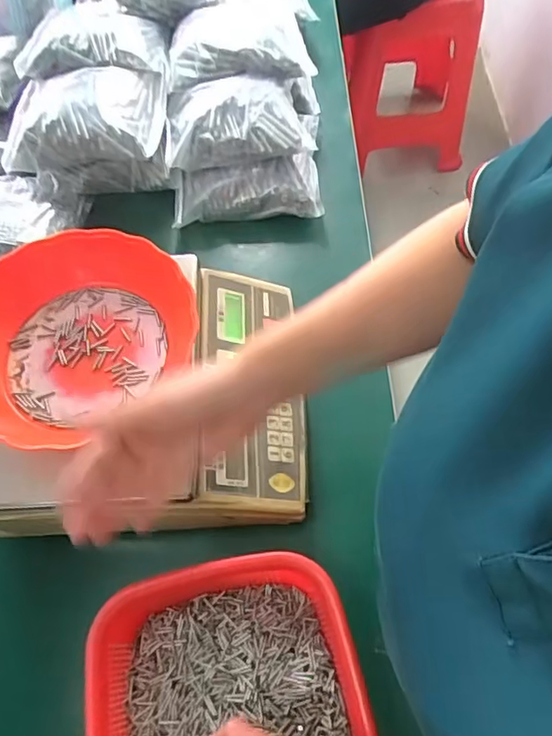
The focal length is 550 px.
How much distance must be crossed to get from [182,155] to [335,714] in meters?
0.595

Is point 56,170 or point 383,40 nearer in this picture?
point 56,170

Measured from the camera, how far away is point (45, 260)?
510 mm

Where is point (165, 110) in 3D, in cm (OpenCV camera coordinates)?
(-13.8, -32.0, 69.9)

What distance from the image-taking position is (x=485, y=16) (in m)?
1.564

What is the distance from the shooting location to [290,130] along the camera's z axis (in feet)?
2.183

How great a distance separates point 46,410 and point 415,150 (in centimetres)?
157.2

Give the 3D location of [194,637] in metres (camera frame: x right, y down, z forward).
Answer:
(-0.069, 0.230, 0.461)

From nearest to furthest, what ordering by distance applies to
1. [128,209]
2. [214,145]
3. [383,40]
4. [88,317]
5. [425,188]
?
[88,317], [214,145], [128,209], [383,40], [425,188]

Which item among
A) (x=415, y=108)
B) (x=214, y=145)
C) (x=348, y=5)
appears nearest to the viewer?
(x=214, y=145)

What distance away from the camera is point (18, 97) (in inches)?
27.57

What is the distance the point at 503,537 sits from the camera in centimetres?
17.7

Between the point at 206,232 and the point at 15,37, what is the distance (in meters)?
0.402

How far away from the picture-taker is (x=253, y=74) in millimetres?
705

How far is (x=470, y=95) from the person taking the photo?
5.847ft

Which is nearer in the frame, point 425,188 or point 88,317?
point 88,317

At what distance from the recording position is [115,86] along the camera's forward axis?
67.2 centimetres

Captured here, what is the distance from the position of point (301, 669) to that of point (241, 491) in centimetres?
15.3

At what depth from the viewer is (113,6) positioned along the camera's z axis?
71.5cm

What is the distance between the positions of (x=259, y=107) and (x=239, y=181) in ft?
0.284

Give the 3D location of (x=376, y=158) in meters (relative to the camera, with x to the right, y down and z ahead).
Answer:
(0.304, -0.630, 1.682)

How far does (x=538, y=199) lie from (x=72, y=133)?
59.7 centimetres

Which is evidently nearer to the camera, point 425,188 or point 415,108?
point 425,188
